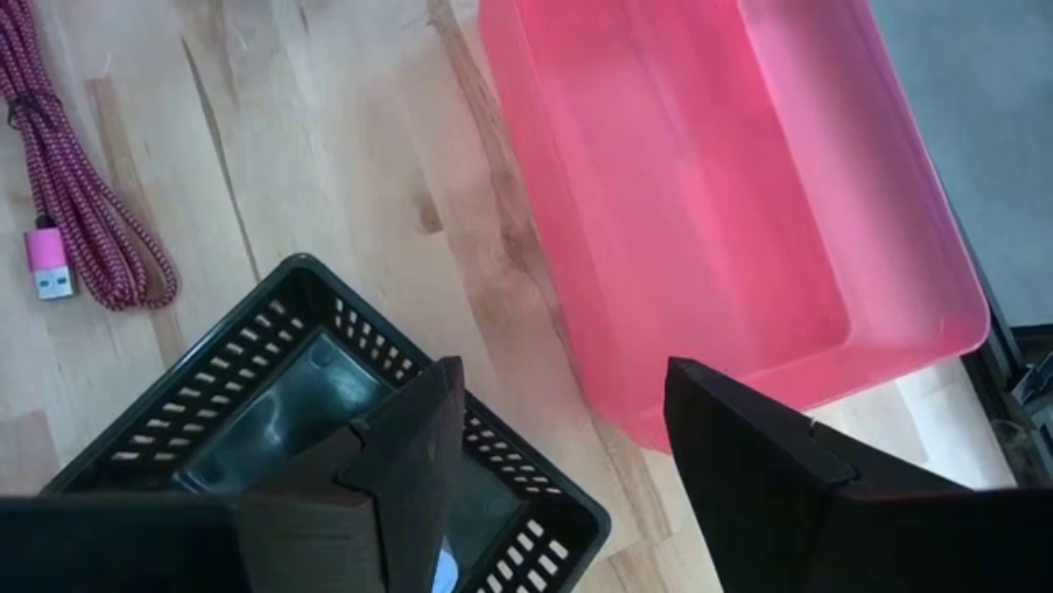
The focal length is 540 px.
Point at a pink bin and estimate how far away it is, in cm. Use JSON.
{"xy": [751, 239], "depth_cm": 30.2}
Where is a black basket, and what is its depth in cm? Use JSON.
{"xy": [301, 335], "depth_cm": 22.7}
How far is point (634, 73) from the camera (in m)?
0.305
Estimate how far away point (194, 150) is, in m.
0.242
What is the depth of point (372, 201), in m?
0.256
